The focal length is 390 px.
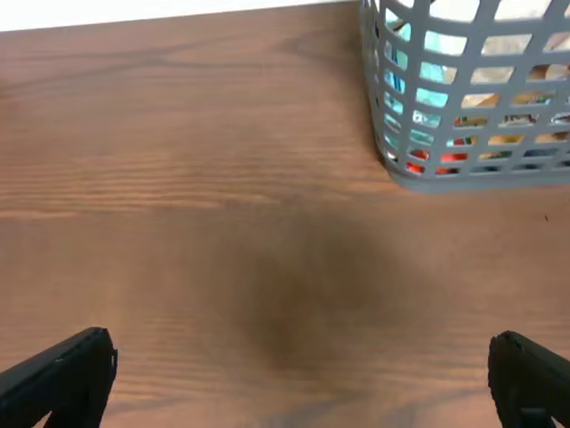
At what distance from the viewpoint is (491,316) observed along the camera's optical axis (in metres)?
0.32

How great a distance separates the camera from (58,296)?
374 mm

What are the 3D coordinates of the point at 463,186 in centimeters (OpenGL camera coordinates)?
(17.9, 2.8, -37.9)

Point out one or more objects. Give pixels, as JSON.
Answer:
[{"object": "white strip", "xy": [96, 10]}]

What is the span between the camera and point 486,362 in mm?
303

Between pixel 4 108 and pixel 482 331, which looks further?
pixel 4 108

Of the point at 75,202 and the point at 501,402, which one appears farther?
the point at 75,202

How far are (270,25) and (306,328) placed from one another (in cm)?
45.4

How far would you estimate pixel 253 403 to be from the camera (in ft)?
1.01

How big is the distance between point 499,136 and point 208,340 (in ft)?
0.98

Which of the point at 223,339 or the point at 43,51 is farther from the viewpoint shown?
the point at 43,51

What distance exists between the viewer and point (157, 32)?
597 millimetres

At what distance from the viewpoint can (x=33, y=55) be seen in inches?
23.54

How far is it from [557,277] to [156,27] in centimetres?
62.3

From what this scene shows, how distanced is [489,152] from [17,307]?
45.6 cm

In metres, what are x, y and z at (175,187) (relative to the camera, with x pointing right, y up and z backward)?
(-0.121, 0.030, -0.433)

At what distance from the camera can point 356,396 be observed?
0.988 ft

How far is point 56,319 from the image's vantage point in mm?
362
